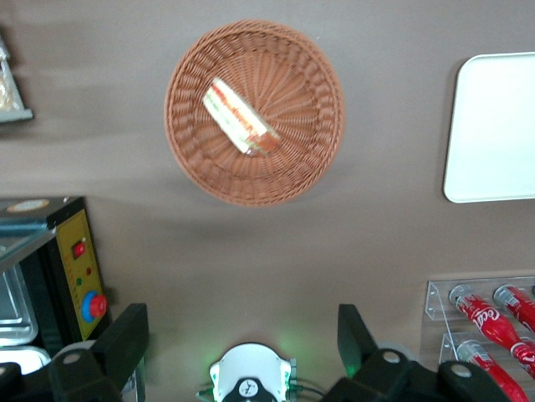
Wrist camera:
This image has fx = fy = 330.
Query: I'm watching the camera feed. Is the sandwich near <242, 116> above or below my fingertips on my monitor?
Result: above
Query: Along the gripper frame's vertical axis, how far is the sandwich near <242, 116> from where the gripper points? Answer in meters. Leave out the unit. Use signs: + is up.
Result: 0.128
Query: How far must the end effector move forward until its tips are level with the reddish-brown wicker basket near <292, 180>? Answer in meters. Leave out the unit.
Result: 0.427
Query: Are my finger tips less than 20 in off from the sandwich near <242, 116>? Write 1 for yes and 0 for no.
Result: 1
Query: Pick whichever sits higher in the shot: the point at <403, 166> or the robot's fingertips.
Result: the point at <403, 166>
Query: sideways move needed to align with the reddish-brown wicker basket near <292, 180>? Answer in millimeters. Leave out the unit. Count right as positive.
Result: 56
